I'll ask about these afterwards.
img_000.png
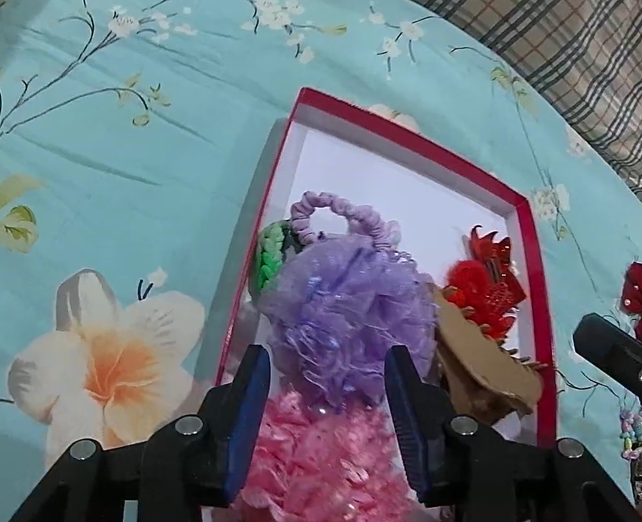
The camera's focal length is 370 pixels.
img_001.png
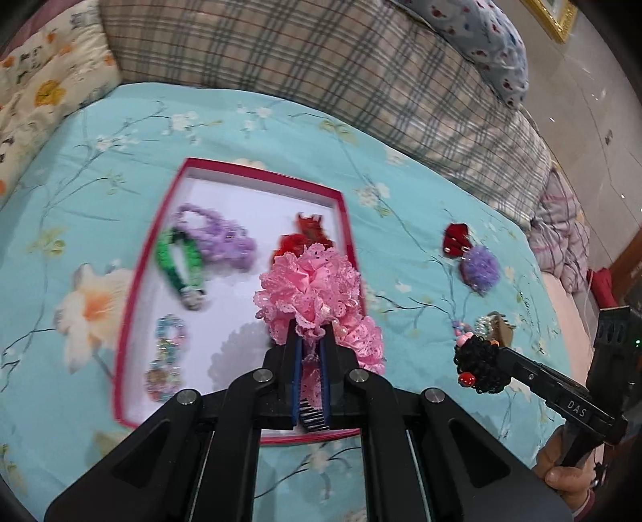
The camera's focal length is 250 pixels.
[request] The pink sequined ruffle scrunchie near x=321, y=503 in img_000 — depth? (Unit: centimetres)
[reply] 11.3
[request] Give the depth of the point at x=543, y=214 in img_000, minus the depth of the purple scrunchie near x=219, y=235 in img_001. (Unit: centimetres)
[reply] 10.2
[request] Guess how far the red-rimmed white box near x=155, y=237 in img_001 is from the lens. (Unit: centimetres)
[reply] 20.6
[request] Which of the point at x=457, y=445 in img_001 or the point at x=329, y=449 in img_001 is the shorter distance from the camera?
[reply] point at x=457, y=445 in img_001
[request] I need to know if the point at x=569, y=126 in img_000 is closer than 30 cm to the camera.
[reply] No.
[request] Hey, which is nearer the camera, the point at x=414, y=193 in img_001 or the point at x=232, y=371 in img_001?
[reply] point at x=232, y=371 in img_001
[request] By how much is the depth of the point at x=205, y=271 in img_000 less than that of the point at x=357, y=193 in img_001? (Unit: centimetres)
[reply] 20.4
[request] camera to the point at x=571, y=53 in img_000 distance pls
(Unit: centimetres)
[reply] 32.3
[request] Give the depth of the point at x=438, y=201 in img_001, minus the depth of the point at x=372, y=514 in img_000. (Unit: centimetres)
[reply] 32.6
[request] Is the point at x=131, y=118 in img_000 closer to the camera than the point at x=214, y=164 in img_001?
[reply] Yes.
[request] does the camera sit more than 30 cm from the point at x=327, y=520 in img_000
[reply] No.
